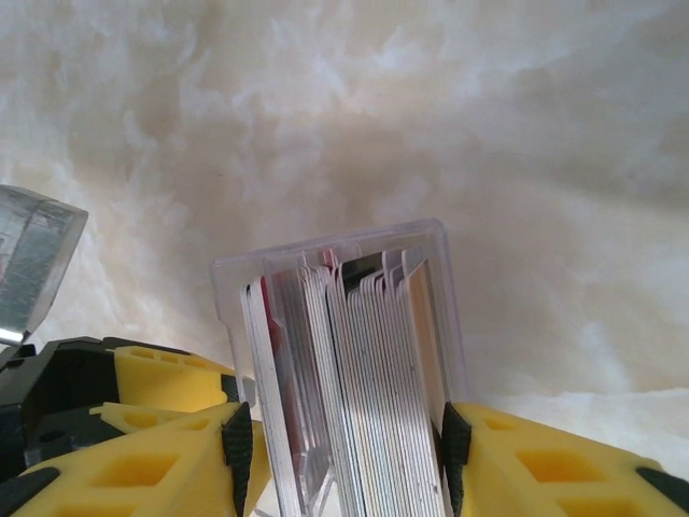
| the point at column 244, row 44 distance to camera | 20.2 centimeters. |
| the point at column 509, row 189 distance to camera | 15.2 centimeters. |
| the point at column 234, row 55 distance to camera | 20.6 centimeters. |
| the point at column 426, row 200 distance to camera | 16.8 centimeters. |
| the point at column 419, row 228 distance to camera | 17.1 centimeters. |
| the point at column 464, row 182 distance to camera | 16.0 centimeters. |
